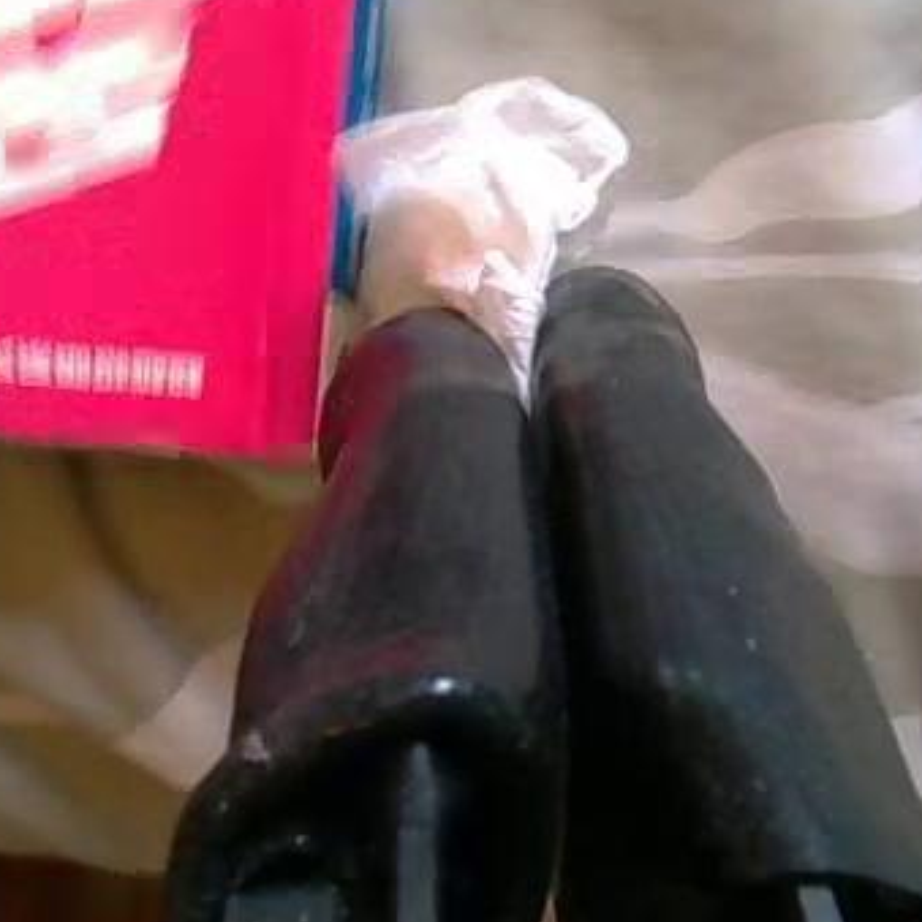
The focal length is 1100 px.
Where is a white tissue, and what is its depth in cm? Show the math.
Position in the image: (469, 189)
Edges: (341, 151), (558, 246)
Size in pixels = √((558 − 341)² + (246 − 151)²) = 237 px
Real size ≈ 2.5 cm
Distance from the camera = focal length × real size / size in pixels = 1100 × 2.5 / 237 = 11.6 cm
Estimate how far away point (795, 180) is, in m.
0.13
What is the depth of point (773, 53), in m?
0.13
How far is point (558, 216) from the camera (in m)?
0.12
